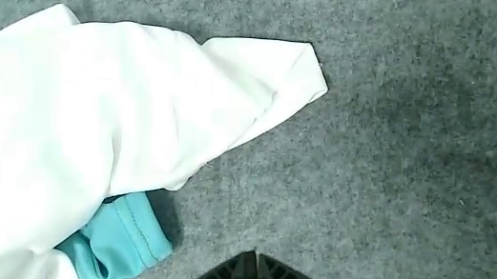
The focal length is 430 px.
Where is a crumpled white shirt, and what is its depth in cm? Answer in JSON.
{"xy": [92, 124], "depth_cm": 22.4}
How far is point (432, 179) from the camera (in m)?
0.24
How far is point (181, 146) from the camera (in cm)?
23.3
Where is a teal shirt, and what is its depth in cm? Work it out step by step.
Pixel: (120, 246)
Edge pixels: (95, 212), (135, 276)
Apparent size = sqrt((135 - 95)^2 + (276 - 212)^2) = 75 px
Actual size ≈ 4.2 cm
Depth = focal length * actual size / apparent size = 430 * 4.2 / 75 = 24.1 cm
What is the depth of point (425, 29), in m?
0.24
